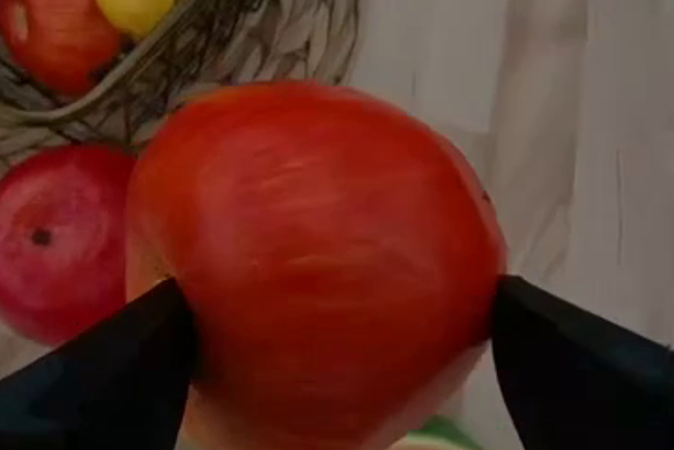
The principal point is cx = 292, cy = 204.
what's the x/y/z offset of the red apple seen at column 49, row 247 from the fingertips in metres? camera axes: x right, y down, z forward (-0.094, -0.004, 0.100)
